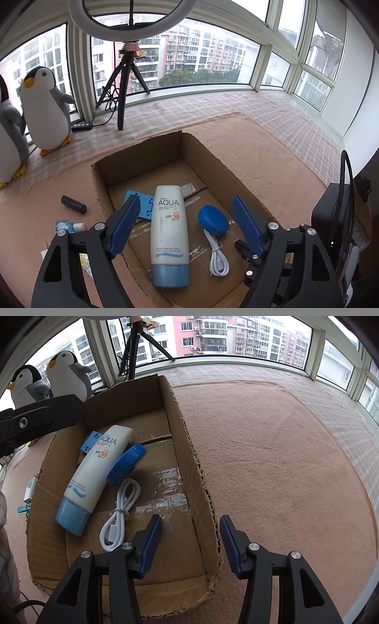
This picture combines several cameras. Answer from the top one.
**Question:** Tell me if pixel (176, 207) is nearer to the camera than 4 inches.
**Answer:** No.

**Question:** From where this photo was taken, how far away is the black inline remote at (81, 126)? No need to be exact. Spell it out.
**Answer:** Twelve inches.

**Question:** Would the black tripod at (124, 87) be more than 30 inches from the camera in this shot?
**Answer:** No.

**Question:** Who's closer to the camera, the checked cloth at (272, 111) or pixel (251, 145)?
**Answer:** Pixel (251, 145).

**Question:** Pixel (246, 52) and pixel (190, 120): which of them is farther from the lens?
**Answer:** Pixel (246, 52).

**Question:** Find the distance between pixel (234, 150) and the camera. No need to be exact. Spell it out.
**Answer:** Thirteen inches.

